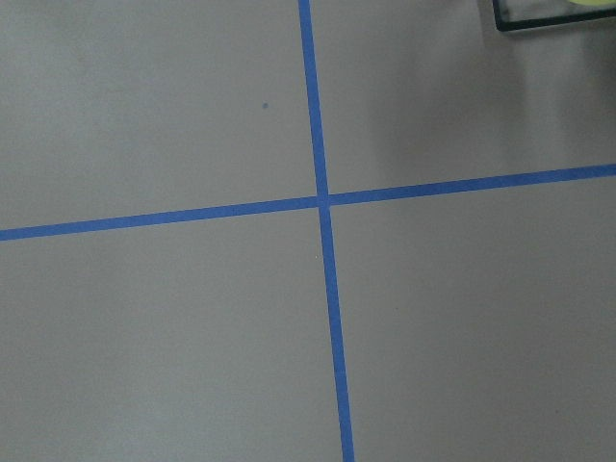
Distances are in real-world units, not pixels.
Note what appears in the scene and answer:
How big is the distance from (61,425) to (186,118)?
31.4cm

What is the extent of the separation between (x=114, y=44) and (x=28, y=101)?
0.10 m

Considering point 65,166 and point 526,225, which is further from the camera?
point 65,166

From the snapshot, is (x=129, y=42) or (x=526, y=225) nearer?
(x=526, y=225)

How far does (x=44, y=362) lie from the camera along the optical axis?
42.6 centimetres

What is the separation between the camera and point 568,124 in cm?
37.7

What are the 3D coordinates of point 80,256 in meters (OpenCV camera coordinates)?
(-0.216, 0.022, 0.423)

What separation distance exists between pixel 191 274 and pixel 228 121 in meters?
0.14

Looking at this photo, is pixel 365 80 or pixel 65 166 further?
pixel 65 166

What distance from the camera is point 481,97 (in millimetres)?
385

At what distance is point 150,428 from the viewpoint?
41.3 cm

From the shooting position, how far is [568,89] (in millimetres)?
377

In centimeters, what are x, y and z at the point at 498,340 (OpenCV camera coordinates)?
(16.2, 9.1, 38.0)

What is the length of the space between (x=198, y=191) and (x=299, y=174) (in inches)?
3.74

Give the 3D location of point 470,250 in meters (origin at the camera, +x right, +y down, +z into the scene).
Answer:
(0.139, 0.015, 0.384)

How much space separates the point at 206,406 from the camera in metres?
0.41

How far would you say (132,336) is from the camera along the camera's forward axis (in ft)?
1.37

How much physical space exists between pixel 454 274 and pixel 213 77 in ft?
0.92

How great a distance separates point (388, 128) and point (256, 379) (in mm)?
253

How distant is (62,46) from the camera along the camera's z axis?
430 millimetres

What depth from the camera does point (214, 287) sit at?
0.41 m
